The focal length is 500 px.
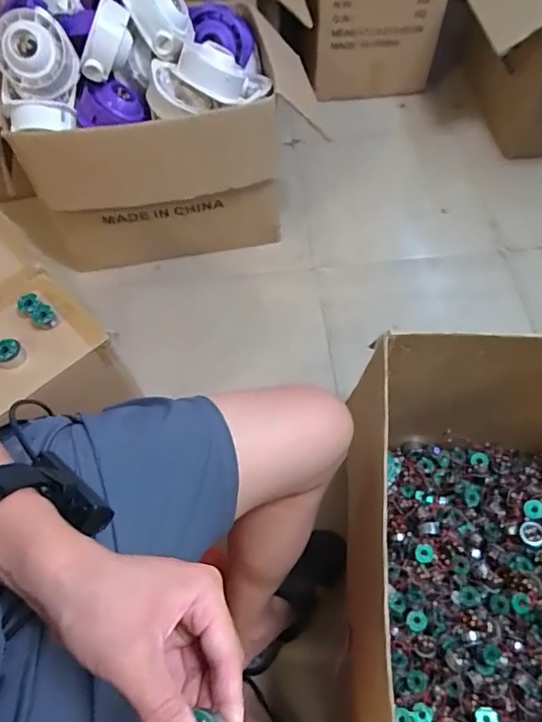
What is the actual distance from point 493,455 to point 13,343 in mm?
875

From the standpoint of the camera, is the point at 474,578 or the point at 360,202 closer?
the point at 474,578

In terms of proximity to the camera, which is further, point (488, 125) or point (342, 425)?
point (488, 125)

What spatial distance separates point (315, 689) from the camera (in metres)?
0.851

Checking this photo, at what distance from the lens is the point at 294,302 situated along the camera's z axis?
126.8cm

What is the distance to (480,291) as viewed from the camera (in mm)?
1363

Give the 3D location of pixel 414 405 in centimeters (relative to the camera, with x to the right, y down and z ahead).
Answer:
(26.1, 8.2, 88.8)

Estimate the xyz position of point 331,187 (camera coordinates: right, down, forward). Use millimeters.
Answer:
(180, -503, 1492)

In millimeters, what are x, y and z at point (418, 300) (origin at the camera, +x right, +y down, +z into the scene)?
(393, -157, 1323)

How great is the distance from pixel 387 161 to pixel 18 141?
97.1 centimetres

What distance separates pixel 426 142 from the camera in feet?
5.030

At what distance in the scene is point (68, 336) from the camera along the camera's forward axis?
0.739 meters

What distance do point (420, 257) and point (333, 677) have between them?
104.9 centimetres

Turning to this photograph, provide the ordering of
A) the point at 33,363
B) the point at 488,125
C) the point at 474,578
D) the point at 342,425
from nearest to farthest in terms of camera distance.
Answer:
the point at 342,425
the point at 33,363
the point at 474,578
the point at 488,125

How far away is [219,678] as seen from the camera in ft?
0.898

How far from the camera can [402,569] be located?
0.845 metres

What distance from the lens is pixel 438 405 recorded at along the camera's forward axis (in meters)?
0.884

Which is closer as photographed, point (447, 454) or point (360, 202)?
point (447, 454)

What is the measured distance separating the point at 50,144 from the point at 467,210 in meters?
1.086

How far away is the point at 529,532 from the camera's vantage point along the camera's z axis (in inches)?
32.42

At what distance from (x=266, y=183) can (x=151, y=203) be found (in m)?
0.261

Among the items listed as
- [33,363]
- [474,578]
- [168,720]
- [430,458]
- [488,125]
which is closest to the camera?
[168,720]

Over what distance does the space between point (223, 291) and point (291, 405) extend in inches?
30.40
